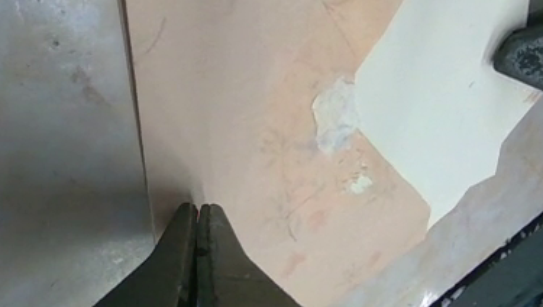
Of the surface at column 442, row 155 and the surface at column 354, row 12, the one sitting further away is the surface at column 442, row 155.
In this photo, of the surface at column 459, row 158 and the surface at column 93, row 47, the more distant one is the surface at column 459, row 158.
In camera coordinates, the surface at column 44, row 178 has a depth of 12 cm.
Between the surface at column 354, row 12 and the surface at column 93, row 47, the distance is 7 cm.
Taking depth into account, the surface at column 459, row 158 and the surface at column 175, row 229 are 13 cm apart.
